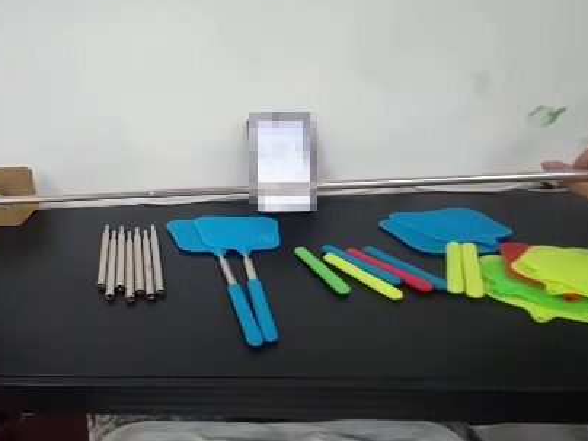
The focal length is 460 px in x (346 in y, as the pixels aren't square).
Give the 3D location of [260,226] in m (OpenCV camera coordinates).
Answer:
(-0.045, 0.009, 0.600)

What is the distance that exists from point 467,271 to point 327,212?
211mm

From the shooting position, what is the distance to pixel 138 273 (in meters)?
0.472

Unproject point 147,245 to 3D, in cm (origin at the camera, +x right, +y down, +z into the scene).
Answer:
(-17.4, 4.1, 53.8)

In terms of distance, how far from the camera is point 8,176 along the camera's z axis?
61.5 centimetres

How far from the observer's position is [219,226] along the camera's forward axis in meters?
0.589

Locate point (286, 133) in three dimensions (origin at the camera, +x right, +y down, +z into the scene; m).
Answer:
(-0.012, -0.150, 0.615)

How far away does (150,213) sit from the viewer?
0.622 meters

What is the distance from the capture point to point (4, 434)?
931 mm

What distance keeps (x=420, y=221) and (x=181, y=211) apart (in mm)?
296

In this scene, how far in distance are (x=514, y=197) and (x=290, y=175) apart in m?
0.316

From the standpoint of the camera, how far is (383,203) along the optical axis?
2.304 ft

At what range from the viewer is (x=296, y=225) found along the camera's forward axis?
2.024 ft

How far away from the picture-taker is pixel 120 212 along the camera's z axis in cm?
62.3

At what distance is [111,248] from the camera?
0.528m
